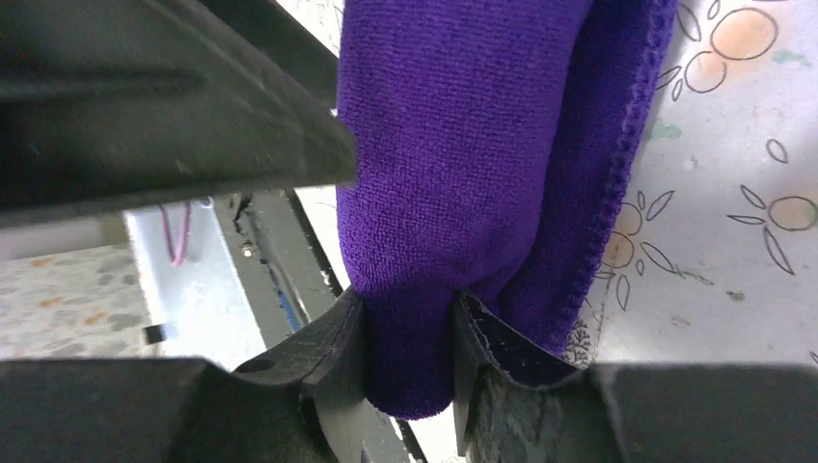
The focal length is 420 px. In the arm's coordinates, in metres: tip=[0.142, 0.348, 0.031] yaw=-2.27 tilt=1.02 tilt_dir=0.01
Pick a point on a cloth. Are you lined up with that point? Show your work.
Cloth: at (407, 309)
Going straight down, the gripper lands at: (466, 270)
Gap right in the image ≈ 0.024 m, ignoring height (the point only appears left of the landing spot because of the viewpoint)
Gap up in the image ≈ 0.004 m
Image right, in the arm's axes = (cos(yaw), sin(yaw)) = (cos(-2.27), sin(-2.27)) = (-0.644, -0.765)
Image up, in the arm's axes = (-sin(yaw), cos(yaw)) = (0.765, -0.644)
Move = gap right * image right + gap up * image up = 0.024 * (-0.644, -0.765) + 0.004 * (0.765, -0.644) = (-0.012, -0.021) m
Target = tip + move = (0.142, 0.348) + (-0.012, -0.021) = (0.130, 0.327) m
Length of the move = sqrt((-0.012)^2 + (-0.021)^2) = 0.024 m
Lined up (within 0.02 m)? 0.024 >= 0.02, so no
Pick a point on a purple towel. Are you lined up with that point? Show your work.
Purple towel: at (453, 145)
Going straight down, the gripper lands at: (466, 270)
Gap right in the image ≈ 0.039 m, ignoring height (the point only appears left of the landing spot because of the viewpoint)
Gap up in the image ≈ 0.047 m
Image right, in the arm's axes = (cos(yaw), sin(yaw)) = (cos(-2.27), sin(-2.27)) = (-0.644, -0.765)
Image up, in the arm's axes = (-sin(yaw), cos(yaw)) = (0.765, -0.644)
Move = gap right * image right + gap up * image up = 0.039 * (-0.644, -0.765) + 0.047 * (0.765, -0.644) = (0.011, -0.060) m
Target = tip + move = (0.142, 0.348) + (0.011, -0.060) = (0.153, 0.288) m
Length of the move = sqrt(0.011^2 + (-0.060)^2) = 0.061 m
Lined up (within 0.02 m)? 0.061 >= 0.02, so no
